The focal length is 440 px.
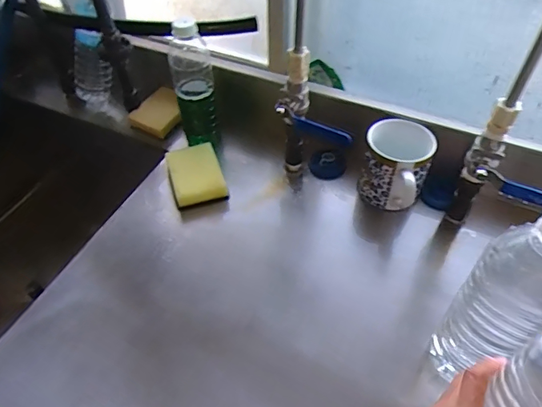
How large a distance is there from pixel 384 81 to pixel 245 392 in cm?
49.7

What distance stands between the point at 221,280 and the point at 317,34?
41.5cm

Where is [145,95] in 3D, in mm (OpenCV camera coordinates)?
(-221, -191, 777)

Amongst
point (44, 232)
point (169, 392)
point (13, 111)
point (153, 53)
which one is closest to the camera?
point (169, 392)

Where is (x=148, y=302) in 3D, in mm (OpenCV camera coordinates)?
(-150, 121, 545)

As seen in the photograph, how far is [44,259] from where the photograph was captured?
1.159 m

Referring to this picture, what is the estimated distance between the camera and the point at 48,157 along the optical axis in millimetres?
1060

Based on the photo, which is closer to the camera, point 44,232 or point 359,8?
point 359,8

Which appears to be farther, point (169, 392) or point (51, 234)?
point (51, 234)

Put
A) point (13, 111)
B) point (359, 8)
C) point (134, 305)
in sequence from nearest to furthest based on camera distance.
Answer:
point (134, 305)
point (359, 8)
point (13, 111)

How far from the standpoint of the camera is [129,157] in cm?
129.0

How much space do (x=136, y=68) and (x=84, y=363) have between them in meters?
0.455

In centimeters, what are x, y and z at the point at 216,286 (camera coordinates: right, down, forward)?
(-7.0, 10.6, 56.8)

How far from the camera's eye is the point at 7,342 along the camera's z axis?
51.9 cm

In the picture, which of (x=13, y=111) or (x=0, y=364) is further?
(x=13, y=111)

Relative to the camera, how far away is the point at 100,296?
1.789 feet

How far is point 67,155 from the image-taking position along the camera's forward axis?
3.648 feet

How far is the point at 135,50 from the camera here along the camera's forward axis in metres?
0.697

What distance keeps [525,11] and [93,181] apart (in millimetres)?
1064

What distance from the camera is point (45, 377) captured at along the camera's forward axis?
48.6cm

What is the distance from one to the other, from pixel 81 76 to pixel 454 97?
0.614m

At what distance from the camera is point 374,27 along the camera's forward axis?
65.6 cm

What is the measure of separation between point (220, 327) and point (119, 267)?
0.521 ft
